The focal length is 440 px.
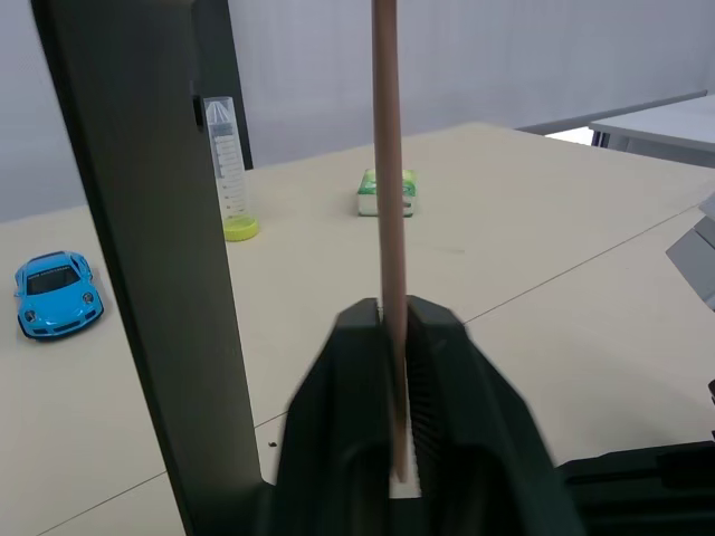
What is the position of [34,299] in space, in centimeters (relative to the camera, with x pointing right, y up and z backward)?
(-22.8, -2.3, -30.7)

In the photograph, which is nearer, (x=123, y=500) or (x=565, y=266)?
(x=123, y=500)

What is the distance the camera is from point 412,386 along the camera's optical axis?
78 mm

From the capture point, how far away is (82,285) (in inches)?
12.88

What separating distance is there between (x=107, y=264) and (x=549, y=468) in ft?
0.24

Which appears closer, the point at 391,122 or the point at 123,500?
the point at 391,122

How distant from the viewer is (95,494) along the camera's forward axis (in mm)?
204

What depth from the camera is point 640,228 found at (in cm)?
42.9

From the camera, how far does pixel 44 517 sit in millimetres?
196

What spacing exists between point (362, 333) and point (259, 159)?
0.74 m

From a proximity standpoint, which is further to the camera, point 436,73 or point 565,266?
point 436,73

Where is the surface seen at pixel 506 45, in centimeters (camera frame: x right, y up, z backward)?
(29.2, 43.7, -86.2)

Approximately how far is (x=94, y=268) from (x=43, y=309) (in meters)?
0.11

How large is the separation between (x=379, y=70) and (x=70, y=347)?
327 mm

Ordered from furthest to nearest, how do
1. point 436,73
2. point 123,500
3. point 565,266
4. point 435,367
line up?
point 436,73
point 565,266
point 123,500
point 435,367

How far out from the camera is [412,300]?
3.35 inches

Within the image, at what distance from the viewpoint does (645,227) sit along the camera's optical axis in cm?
43.1

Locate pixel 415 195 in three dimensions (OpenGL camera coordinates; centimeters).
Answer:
(6.4, 8.0, -49.8)

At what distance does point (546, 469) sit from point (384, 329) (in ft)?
0.11

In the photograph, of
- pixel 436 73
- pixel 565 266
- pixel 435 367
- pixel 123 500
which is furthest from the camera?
pixel 436 73

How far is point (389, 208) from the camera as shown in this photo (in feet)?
0.25

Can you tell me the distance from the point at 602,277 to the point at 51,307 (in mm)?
418

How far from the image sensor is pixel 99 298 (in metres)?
0.34
